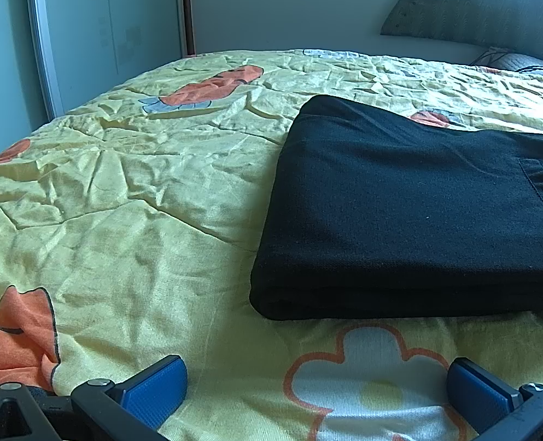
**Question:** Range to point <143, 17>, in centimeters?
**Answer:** 113.8 cm, roughly.

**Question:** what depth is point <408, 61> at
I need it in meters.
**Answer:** About 0.655 m from the camera.

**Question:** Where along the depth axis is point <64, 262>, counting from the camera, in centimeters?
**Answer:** Depth: 19.9 cm.

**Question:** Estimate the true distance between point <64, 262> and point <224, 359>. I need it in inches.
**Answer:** I get 4.4 in.

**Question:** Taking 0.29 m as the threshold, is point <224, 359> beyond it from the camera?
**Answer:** No.

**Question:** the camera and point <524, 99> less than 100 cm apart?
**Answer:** Yes.

